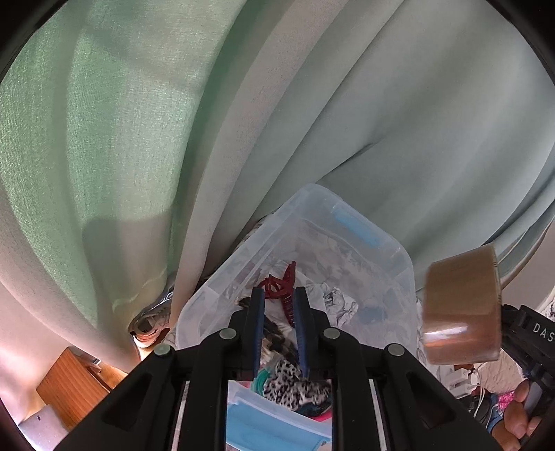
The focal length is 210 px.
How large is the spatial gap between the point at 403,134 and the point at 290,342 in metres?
0.37

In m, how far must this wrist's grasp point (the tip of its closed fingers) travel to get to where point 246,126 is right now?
0.16

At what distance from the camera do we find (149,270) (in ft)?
1.24

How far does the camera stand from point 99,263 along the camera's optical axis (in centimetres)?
24.1

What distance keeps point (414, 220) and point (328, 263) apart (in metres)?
0.21

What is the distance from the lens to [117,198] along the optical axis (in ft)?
0.67

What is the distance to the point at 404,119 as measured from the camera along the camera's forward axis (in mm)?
279

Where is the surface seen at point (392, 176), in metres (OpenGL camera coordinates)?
(0.219, 0.116, -0.349)

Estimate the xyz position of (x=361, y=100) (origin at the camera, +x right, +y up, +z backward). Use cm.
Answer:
(14.1, 22.6, -27.7)

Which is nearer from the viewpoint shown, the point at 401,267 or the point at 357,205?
the point at 401,267

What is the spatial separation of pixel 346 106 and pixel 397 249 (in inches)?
9.69

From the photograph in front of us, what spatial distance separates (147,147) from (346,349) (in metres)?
0.25

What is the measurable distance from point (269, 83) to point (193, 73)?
0.08m

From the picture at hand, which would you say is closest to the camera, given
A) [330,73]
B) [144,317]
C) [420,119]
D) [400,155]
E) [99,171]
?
[99,171]

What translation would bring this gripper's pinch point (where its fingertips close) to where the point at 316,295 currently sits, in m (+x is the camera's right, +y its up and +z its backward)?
(0.059, -0.050, -0.172)

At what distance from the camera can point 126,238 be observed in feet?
0.86

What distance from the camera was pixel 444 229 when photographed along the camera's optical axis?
0.36 metres

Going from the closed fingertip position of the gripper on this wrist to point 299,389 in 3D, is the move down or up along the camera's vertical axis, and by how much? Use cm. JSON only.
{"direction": "down", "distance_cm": 13.2}

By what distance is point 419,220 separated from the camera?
0.38m

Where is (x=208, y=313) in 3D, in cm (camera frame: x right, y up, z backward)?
(-4.5, -5.0, -13.1)

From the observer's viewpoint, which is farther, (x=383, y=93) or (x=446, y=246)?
(x=446, y=246)

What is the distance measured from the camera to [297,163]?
1.209 ft

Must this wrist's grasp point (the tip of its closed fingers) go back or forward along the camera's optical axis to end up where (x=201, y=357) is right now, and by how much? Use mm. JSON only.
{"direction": "back", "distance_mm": 68}

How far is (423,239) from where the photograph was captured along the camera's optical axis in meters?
0.41

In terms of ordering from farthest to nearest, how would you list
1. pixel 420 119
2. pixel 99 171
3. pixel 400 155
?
1. pixel 400 155
2. pixel 420 119
3. pixel 99 171

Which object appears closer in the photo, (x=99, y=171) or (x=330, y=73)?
(x=99, y=171)

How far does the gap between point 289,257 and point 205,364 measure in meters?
0.37
